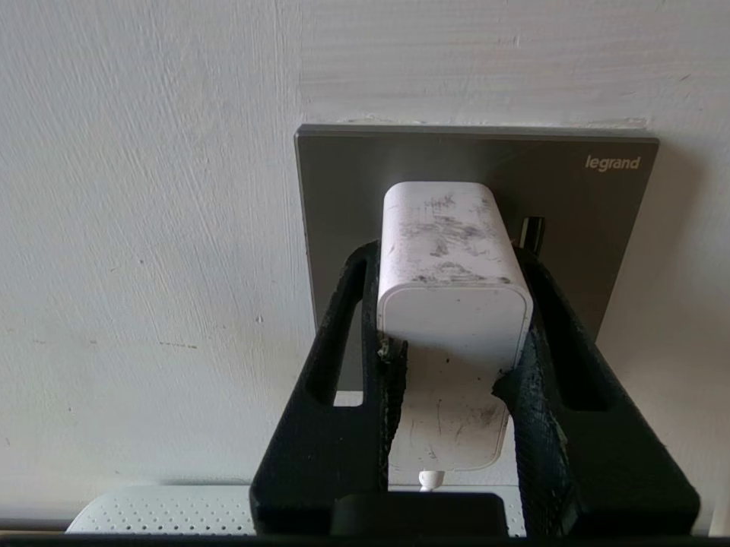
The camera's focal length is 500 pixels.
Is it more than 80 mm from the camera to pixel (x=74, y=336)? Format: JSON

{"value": true}

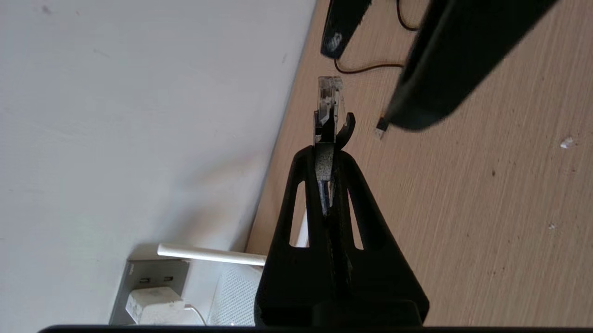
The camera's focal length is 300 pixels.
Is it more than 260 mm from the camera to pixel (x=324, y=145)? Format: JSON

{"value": false}

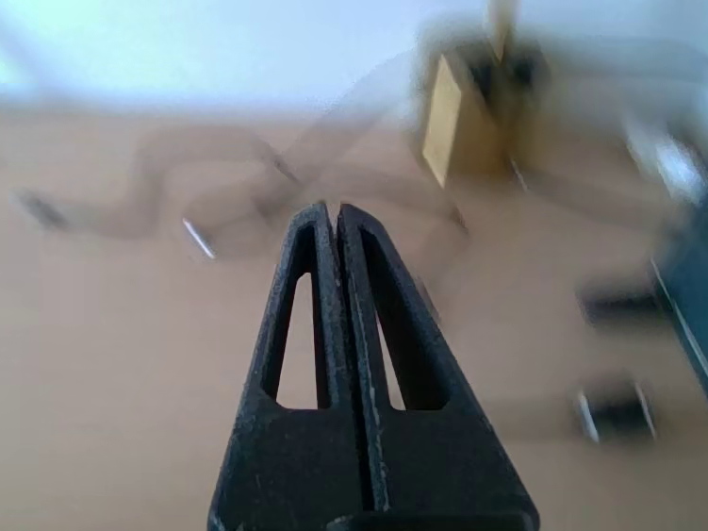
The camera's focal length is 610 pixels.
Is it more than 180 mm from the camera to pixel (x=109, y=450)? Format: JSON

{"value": true}

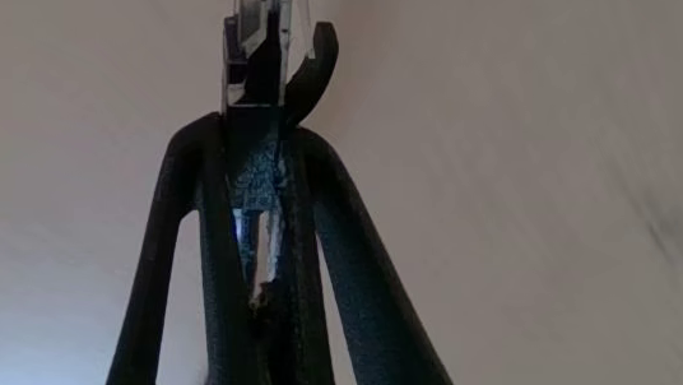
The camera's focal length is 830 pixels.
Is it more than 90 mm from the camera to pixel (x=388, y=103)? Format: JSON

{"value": true}

